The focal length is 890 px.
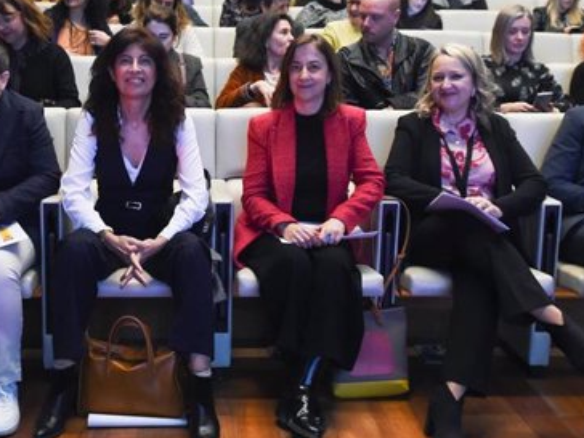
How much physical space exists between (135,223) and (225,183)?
0.43 m

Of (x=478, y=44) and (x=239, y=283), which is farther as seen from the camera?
(x=478, y=44)

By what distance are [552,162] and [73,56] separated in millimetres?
2049

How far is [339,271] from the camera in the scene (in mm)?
2398

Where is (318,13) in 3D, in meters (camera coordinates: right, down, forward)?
(0.14, -1.08, 4.66)

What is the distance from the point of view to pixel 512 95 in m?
3.57

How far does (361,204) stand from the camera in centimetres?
255

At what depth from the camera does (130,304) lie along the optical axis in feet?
9.16

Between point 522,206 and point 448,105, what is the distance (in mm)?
364

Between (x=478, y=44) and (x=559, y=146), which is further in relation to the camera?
(x=478, y=44)

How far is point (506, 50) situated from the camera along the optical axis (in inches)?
139

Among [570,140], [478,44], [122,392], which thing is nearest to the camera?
[122,392]

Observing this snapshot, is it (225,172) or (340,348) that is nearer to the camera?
(340,348)

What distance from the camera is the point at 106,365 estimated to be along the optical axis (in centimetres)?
232

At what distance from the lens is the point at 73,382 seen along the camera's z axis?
2406 mm

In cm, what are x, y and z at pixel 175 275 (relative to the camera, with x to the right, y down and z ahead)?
(-31, 15, 235)

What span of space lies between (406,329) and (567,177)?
690 mm

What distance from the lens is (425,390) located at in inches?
106

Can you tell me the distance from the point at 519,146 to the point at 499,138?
6cm

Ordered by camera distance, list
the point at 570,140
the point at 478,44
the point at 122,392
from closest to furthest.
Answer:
the point at 122,392
the point at 570,140
the point at 478,44

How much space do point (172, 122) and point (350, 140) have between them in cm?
53

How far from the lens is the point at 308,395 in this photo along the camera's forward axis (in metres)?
2.40

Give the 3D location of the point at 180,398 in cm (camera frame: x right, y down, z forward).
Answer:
(-30, 48, 236)
